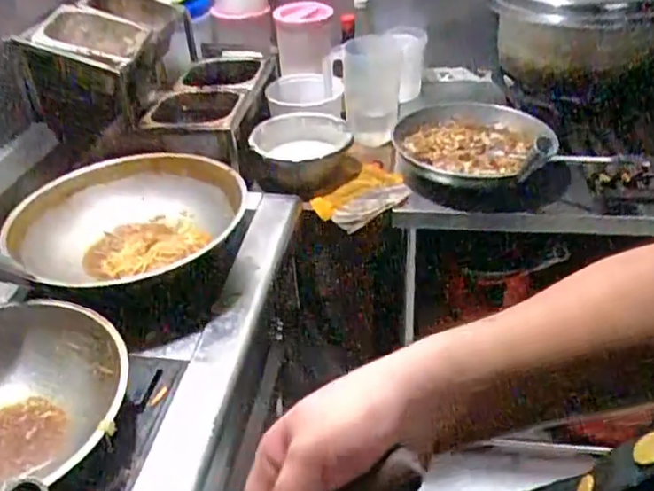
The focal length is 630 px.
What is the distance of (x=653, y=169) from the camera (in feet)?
3.406

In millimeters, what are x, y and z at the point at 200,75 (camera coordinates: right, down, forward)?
(-271, -364, 1351)

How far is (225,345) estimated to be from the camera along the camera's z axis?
82.6cm

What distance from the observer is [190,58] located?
1.291 m

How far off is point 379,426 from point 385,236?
0.816 meters

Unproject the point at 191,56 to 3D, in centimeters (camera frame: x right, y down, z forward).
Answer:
(-27.7, -38.8, 129.0)

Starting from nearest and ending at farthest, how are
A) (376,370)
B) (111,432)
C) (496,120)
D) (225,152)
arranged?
(376,370) < (111,432) < (225,152) < (496,120)

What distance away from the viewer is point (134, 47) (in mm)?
1128

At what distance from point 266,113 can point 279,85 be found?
12.0 cm

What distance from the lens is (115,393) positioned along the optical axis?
2.206ft

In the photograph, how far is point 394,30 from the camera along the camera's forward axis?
1471mm

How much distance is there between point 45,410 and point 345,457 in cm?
53.0

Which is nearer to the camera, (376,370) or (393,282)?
(376,370)

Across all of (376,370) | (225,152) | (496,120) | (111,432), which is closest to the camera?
(376,370)

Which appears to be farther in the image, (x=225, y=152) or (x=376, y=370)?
(x=225, y=152)

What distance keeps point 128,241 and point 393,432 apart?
2.423 ft

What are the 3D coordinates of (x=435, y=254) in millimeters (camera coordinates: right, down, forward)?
(196, 17, 1138)

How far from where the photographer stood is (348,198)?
112.1 cm

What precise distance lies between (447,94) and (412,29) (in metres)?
0.195

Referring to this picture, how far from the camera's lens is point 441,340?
14.27 inches

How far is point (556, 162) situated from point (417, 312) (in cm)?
38.4

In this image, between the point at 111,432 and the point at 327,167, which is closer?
the point at 111,432

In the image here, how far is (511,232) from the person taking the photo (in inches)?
43.75
